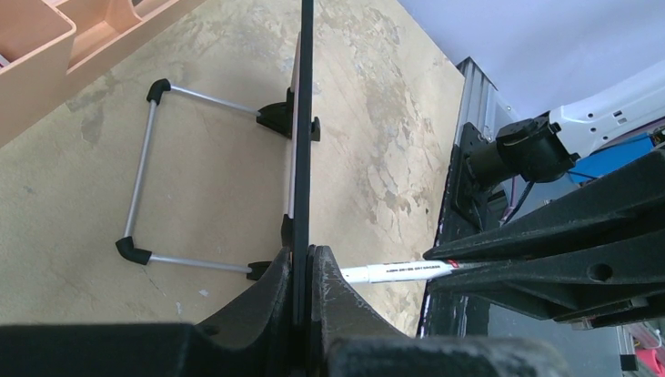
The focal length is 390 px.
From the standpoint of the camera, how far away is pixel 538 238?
19.3 cm

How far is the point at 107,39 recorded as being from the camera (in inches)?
12.41

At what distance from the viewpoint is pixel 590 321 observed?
0.695 feet

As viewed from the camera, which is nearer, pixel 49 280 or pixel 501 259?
pixel 501 259

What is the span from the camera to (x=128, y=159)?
30.3 centimetres

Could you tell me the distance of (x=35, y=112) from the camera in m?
0.257

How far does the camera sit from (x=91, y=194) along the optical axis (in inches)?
10.93

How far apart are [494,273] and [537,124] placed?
390mm

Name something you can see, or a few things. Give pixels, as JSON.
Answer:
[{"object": "orange organizer", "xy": [21, 50]}]

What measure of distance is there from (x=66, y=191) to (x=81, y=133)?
0.157 ft

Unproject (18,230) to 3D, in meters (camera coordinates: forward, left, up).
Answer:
(0.243, 0.199, -0.027)

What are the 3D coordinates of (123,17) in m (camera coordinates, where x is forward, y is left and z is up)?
(0.308, 0.167, 0.136)

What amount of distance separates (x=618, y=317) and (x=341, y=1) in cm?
53.4

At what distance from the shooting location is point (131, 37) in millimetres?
309

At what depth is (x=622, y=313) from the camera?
200 mm

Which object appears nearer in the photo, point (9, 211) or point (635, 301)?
point (635, 301)

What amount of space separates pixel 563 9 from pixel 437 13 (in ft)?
0.711

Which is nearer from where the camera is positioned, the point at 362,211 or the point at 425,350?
the point at 425,350
